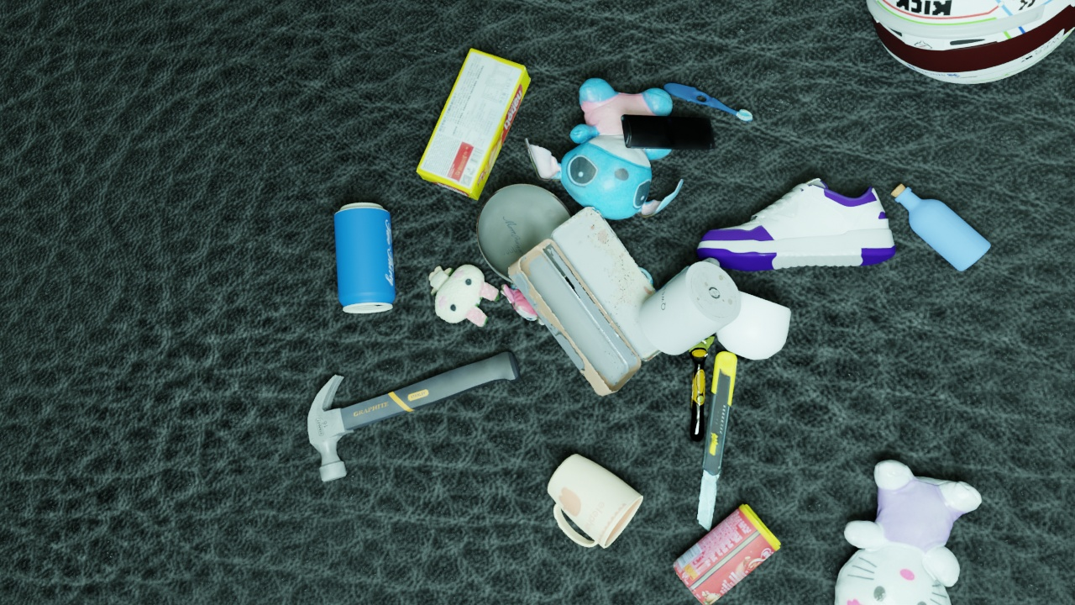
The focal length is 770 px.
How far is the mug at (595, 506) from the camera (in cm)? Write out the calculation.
Edge pixels: (552, 473), (625, 528)
Physical size ≈ 11.8 cm
Size in the image = √((625 − 552)² + (528 − 473)²) = 91 px
Depth = focal length × physical size / size in the image = 770 × 11.8 / 91 = 99.8 cm
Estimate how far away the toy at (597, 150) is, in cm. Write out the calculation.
Edge pixels: (527, 150), (670, 150)
Physical size ≈ 19.3 cm
Size in the image = 670 − 527 = 143 px
Depth = focal length × physical size / size in the image = 770 × 19.3 / 143 = 103.9 cm
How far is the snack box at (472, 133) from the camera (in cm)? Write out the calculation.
Edge pixels: (504, 59), (446, 188)
Physical size ≈ 20.5 cm
Size in the image = √((504 − 446)² + (188 − 59)²) = 141 px
Depth = focal length × physical size / size in the image = 770 × 20.5 / 141 = 112.0 cm
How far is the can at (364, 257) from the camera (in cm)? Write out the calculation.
Edge pixels: (361, 202), (368, 313)
Physical size ≈ 15.9 cm
Size in the image = √((368 − 361)² + (313 − 202)²) = 111 px
Depth = focal length × physical size / size in the image = 770 × 15.9 / 111 = 110.3 cm
